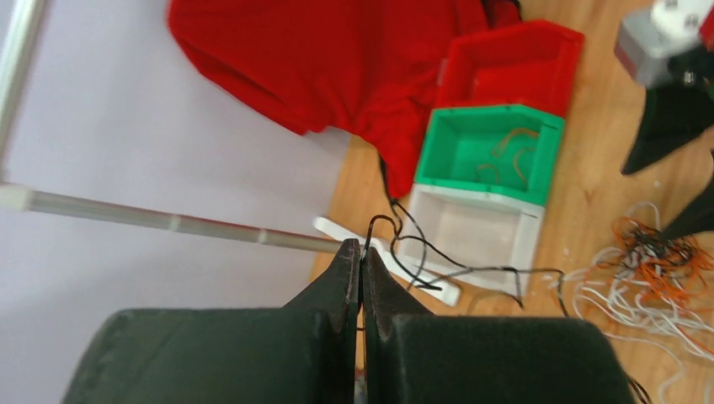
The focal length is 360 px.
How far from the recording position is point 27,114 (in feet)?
1.53

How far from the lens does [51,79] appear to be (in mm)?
475

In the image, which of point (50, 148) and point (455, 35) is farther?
point (455, 35)

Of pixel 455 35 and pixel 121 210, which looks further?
pixel 455 35

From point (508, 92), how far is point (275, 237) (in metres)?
0.42

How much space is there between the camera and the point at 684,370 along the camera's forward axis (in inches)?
14.54

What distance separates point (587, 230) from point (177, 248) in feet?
2.05

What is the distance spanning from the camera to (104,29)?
1.643ft

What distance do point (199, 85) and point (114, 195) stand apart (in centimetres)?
21.8

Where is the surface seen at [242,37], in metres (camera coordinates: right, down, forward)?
(-0.182, -0.252, 0.540)

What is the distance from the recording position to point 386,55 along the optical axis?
63.1 cm

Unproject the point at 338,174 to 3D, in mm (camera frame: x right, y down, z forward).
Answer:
(-57, -70, 822)

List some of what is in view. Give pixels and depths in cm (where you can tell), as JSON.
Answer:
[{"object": "wooden bench", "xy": [589, 151], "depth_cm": 47.4}, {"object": "open white plastic bin", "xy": [530, 245], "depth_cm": 47.0}, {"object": "thin black wire", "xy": [505, 268]}]

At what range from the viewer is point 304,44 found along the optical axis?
1.890 ft

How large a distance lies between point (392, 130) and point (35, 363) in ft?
2.16

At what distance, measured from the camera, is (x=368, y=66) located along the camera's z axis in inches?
25.23

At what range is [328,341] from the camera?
4.1 cm

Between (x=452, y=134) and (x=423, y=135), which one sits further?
(x=423, y=135)
